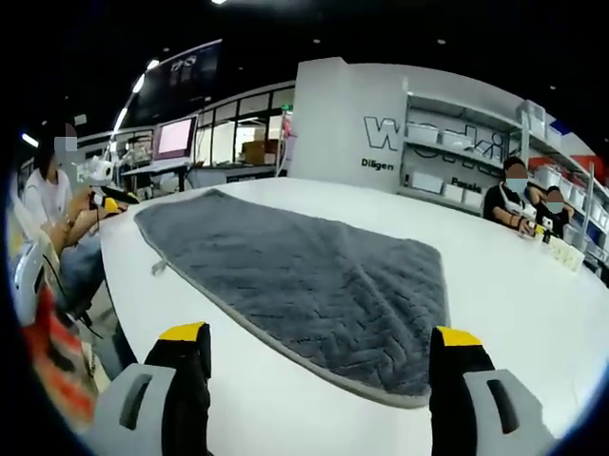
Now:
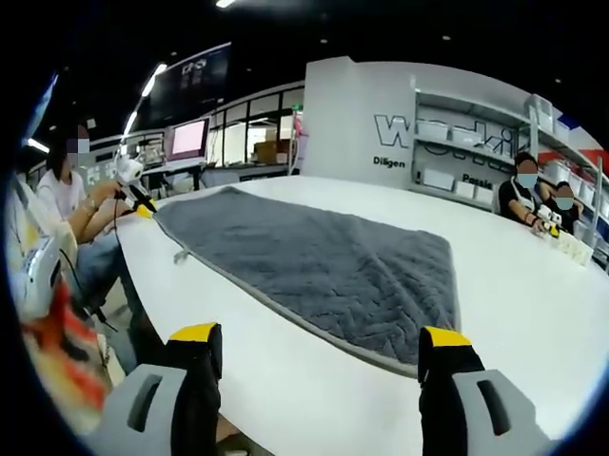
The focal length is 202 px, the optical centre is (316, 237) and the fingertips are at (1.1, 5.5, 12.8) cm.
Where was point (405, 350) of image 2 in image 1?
[393, 379]
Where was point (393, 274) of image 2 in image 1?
[380, 291]
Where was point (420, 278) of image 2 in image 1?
[409, 297]
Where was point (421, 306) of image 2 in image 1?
[410, 328]
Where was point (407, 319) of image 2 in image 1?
[396, 345]
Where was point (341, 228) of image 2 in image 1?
[326, 237]
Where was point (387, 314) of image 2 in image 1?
[374, 340]
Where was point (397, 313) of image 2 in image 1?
[384, 338]
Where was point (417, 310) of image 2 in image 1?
[406, 333]
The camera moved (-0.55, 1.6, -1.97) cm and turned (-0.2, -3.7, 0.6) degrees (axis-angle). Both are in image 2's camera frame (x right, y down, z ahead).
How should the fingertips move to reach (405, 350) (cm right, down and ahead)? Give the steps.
In image 1: (393, 379)
Lens distortion: too large to triangulate
Estimated depth ≈ 13.6 cm
Right of the camera ≈ 7.4 cm
Down from the camera ≈ 9.3 cm
Offset = (right, down, depth) - fingertips = (7.4, 9.3, 13.6) - (1.1, 5.5, 12.8) = (6.3, 3.8, 0.8) cm
Between the fingers? no
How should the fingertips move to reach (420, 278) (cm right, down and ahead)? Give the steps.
In image 1: (409, 297)
Lens distortion: too large to triangulate
Estimated depth ≈ 22.5 cm
Right of the camera ≈ 13.0 cm
Down from the camera ≈ 5.2 cm
Offset = (right, down, depth) - fingertips = (13.0, 5.2, 22.5) - (1.1, 5.5, 12.8) = (11.9, -0.3, 9.7) cm
Between the fingers? no
